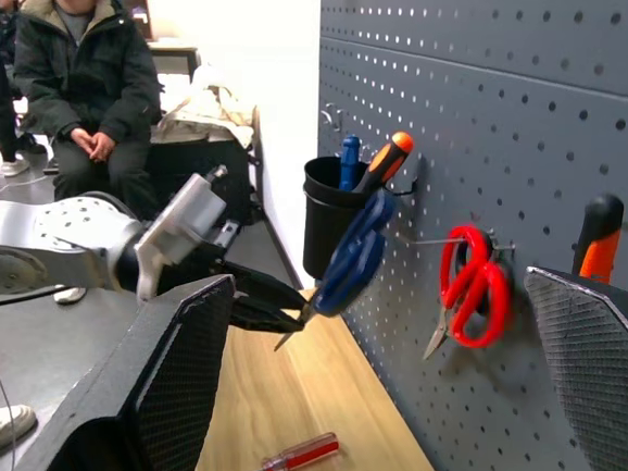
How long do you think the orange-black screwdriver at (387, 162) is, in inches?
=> About 2.6 inches.
